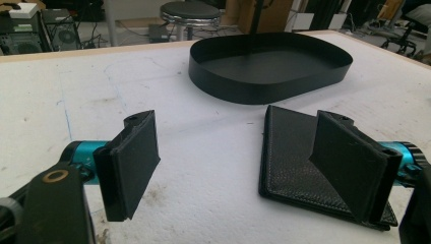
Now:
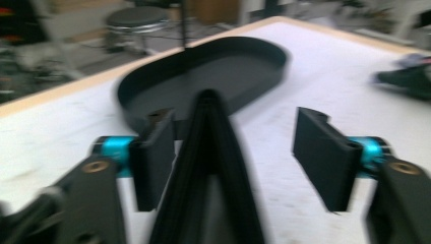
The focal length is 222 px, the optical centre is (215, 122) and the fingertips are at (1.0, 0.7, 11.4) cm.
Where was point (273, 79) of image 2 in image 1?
[331, 76]
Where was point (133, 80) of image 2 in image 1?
[204, 47]
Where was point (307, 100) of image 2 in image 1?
[366, 100]
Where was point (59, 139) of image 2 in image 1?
[135, 81]
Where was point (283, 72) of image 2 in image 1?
[341, 72]
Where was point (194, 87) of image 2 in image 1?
[253, 67]
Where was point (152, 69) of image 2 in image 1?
[220, 43]
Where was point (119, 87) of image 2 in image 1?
[191, 50]
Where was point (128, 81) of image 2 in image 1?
[199, 47]
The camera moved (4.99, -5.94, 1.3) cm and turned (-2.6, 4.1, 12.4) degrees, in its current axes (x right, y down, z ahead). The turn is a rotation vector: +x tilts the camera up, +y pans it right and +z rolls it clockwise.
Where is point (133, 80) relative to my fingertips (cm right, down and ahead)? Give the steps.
Match in image 1: (204, 47)
Lens distortion: small
Without the rotation = (204, 47) rotated by (2.6, -4.1, -12.4) degrees = (170, 41)
Shift in y = 41 − 80 = -39 px
Pixels from centre = 41 − 122 = -81 px
Depth = (focal length × move down − pixels from centre × move ahead) ÷ shift = (222 × (-5.94) − (-81) × 1.3) ÷ (-39) = (-1318.68 − (-105.3)) ÷ (-39) = -1213.38 ÷ (-39) = 31.1 cm
Right of the camera = (x − centre x) × depth ÷ focal length = (133 − 215) × 31.1 ÷ 222 = -11.5 cm
Down from the camera = (y − centre y) × depth ÷ focal length = (80 − 122) × 31.1 ÷ 222 = -5.9 cm
From the fingertips = (right, down, depth) − fingertips = (-11.5, -5.9, 31.1) − (1.0, 0.7, 11.4) = (-12.5, -6.6, 19.7) cm
Is that point where the fingertips would close? no
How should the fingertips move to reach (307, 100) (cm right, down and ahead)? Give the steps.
Match in image 1: (366, 100)
Lens distortion: small
Without the rotation = (366, 100) rotated by (2.6, -4.1, -12.4) degrees = (336, 62)
Shift in y = 62 − 100 = -38 px
Pixels from centre = 62 − 122 = -60 px
Depth = (focal length × move down − pixels from centre × move ahead) ÷ shift = (222 × (-5.94) − (-60) × 1.3) ÷ (-38) = (-1318.68 − (-78)) ÷ (-38) = -1240.68 ÷ (-38) = 32.6 cm
Right of the camera = (x − centre x) × depth ÷ focal length = (307 − 215) × 32.6 ÷ 222 = 13.5 cm
Down from the camera = (y − centre y) × depth ÷ focal length = (100 − 122) × 32.6 ÷ 222 = -3.2 cm
From the fingertips = (right, down, depth) − fingertips = (13.5, -3.2, 32.6) − (1.0, 0.7, 11.4) = (12.5, -3.9, 21.2) cm
Is that point where the fingertips would close? no
